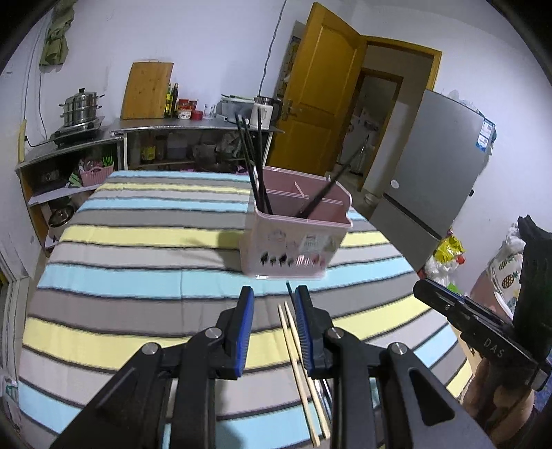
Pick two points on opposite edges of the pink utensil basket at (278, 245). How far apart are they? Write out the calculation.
Physical size ≈ 17.1 cm
Edge pixels: (287, 278), (307, 174)
Size in pixels = √((307 - 287)² + (278 - 174)²) = 106 px
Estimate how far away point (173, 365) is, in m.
0.06
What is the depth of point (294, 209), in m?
0.31
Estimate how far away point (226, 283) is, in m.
0.29
